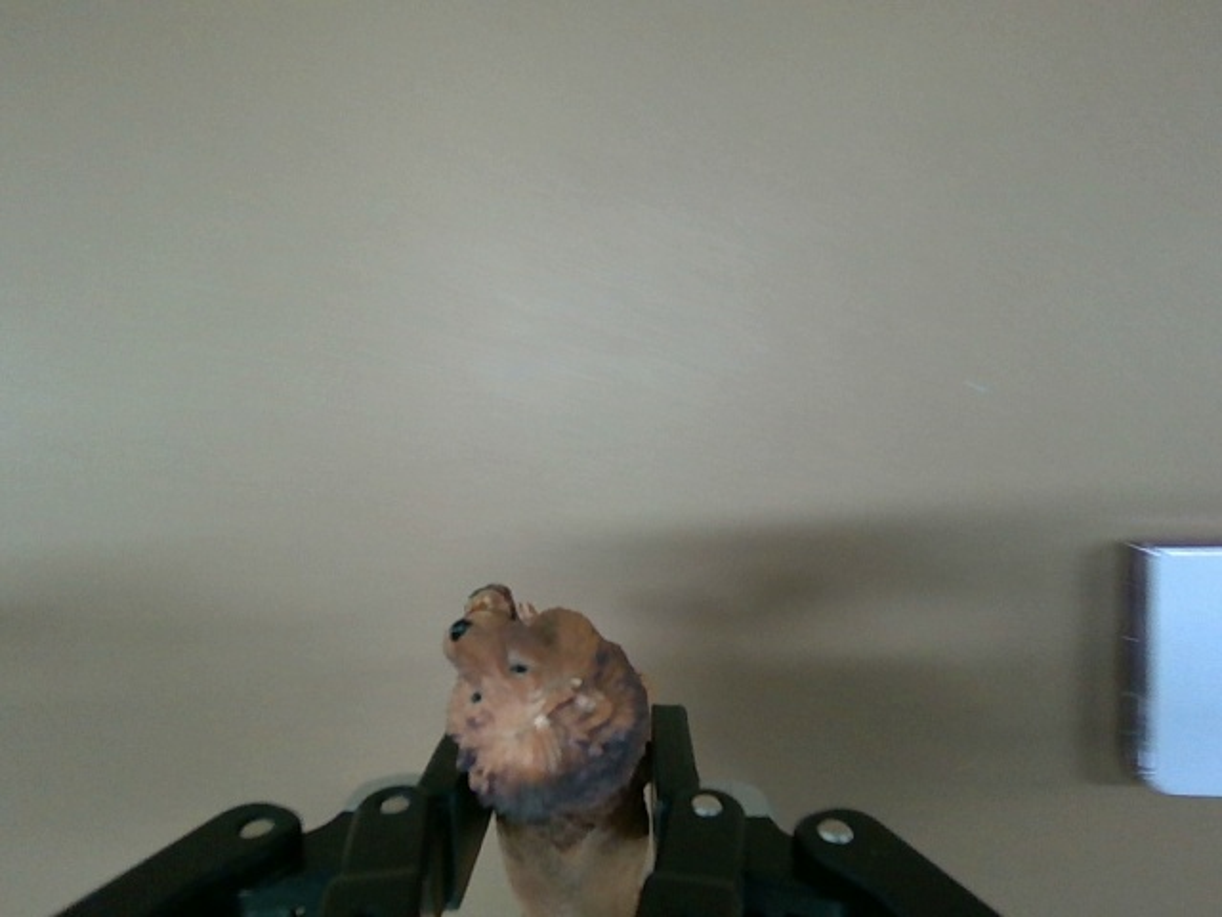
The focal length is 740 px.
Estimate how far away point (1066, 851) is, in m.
0.262
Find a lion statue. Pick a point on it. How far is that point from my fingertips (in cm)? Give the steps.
Where the fingertips would meet: pixel (570, 746), depth ≈ 16.4 cm
Lion statue: pixel (541, 734), depth ≈ 11.8 cm
Ahead = object depth - fingertip depth = 11.8 - 16.4 = -4.6 cm
Right of the fingertips ≈ -0.2 cm
Down from the fingertips ≈ -1.9 cm
Distance = √(ahead² + right² + down²) = √((-4.6)² + (-0.2)² + (-1.9)²) = 5.0 cm
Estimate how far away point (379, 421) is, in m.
0.282
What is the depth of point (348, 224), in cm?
27.8
